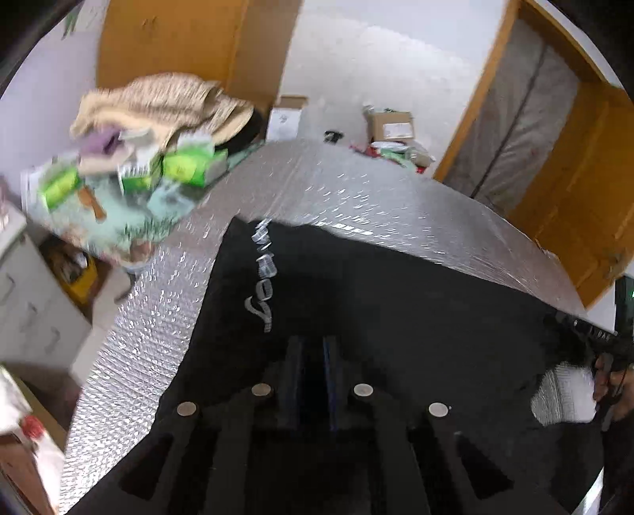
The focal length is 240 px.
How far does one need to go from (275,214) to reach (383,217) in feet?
0.460

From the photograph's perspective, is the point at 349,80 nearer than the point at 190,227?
No

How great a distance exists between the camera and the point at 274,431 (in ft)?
0.204

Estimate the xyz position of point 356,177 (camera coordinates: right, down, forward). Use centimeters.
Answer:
(6.5, -15.9, 36.7)

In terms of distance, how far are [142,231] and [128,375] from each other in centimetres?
33.2

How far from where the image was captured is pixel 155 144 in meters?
0.404

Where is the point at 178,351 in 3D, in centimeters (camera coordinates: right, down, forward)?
(-9.6, 5.3, 14.5)

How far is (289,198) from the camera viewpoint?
28.6cm

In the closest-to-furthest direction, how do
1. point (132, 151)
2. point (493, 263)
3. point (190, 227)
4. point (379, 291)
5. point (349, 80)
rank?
point (379, 291)
point (190, 227)
point (493, 263)
point (132, 151)
point (349, 80)

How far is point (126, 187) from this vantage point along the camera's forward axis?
0.400 m

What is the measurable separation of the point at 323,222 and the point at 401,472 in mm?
250

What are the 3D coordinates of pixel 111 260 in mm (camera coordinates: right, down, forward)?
(-353, -28, 310)

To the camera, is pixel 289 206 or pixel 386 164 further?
pixel 386 164

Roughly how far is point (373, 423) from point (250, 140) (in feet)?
2.402

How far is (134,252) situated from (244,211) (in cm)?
23.6

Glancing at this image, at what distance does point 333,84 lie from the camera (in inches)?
37.91

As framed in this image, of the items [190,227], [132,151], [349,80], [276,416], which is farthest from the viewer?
[349,80]

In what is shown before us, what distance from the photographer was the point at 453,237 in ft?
1.058

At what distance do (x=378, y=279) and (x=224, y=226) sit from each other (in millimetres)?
160

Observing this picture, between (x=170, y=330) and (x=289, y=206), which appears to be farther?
(x=289, y=206)

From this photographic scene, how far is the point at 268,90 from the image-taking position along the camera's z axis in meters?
0.900

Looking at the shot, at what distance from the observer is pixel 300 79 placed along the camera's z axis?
969 mm

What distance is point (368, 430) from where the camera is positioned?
6.3 cm
